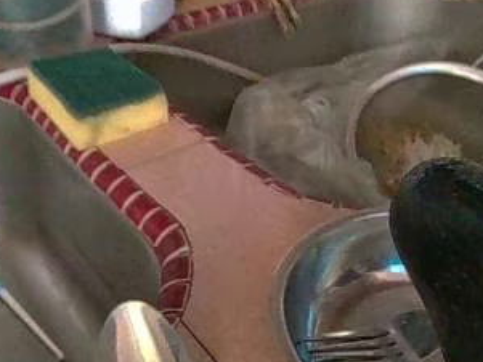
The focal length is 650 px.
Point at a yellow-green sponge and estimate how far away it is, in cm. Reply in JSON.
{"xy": [98, 96], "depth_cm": 42.7}
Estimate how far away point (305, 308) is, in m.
0.267
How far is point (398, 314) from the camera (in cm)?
27.1
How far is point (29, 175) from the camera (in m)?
0.494
